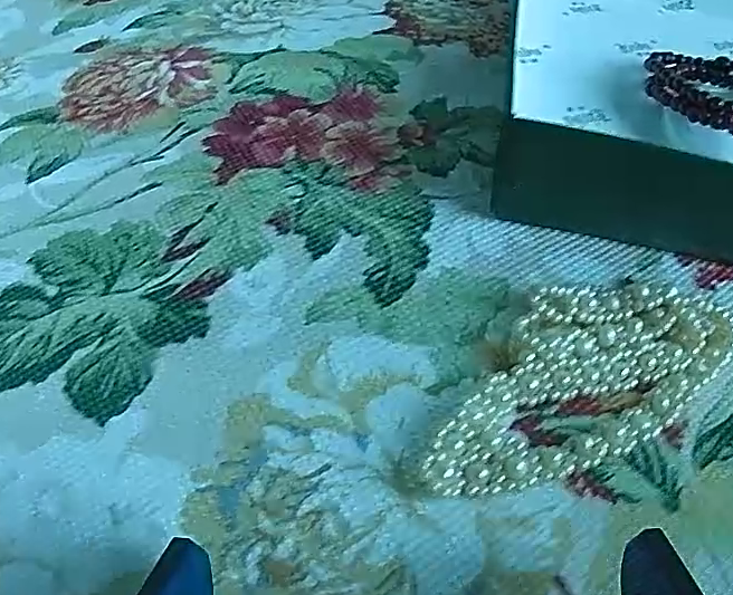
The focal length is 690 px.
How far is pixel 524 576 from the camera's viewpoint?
128 millimetres

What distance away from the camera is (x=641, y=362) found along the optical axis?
159mm

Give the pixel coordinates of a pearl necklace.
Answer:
(579, 378)

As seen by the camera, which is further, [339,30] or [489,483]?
[339,30]

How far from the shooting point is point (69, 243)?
197 millimetres

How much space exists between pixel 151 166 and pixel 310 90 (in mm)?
67

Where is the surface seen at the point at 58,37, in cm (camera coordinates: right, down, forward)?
(-15.5, -13.3, 30.2)

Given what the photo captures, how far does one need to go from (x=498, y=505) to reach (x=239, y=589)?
0.06 m

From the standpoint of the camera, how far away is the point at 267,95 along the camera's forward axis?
25.0 centimetres

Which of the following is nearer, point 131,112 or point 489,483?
point 489,483

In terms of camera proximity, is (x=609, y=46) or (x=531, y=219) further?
(x=609, y=46)

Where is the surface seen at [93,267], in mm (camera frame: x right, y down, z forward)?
(-80, -10, 190)

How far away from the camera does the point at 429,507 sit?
14.0 centimetres

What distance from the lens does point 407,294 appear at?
0.18 metres

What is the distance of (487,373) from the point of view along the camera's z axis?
0.16 meters

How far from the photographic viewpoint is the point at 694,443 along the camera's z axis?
0.15m

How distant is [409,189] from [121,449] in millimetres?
115

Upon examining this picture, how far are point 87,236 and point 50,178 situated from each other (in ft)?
0.13
